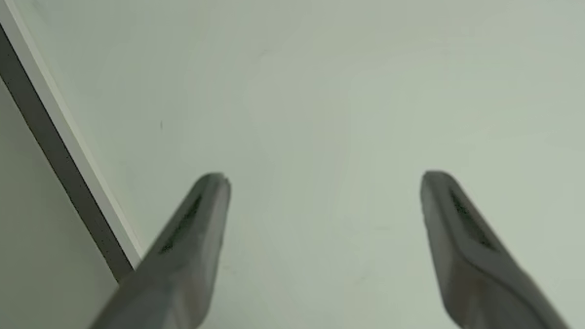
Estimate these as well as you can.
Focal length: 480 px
Quick check: how far is point column 63, row 318 from point column 237, row 26 (cm)? Return JSON.
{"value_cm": 51.3}

Check whether the distance from the camera to point column 233, row 105 is below 97 cm. Return JSON.
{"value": true}

What's the distance from my viewpoint to point column 63, row 318 (cm)? Return JSON.
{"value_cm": 73.8}

From where the camera is, is point column 237, row 26 the more distant one compared to point column 265, row 212? Return JSON.
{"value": false}

Depth reading at point column 479, row 167 (cm)? Return JSON.
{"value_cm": 69.5}

Say the depth of point column 356, row 49. Answer in cm. Return JSON.
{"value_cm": 61.7}

Work out how far point column 479, row 167 is from point column 551, row 21. Answer in cm. Return JSON.
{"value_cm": 22.5}

Along the viewing direction, how far away is point column 551, row 21 (cm)? Return JSON.
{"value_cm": 57.5}

